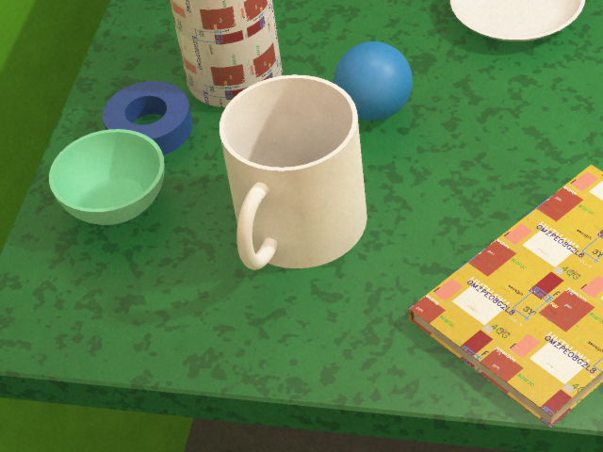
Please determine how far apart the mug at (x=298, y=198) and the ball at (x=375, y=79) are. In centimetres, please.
14.4 centimetres
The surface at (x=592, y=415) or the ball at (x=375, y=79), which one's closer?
the surface at (x=592, y=415)
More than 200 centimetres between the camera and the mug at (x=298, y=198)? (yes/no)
no
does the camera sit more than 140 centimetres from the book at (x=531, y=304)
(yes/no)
no
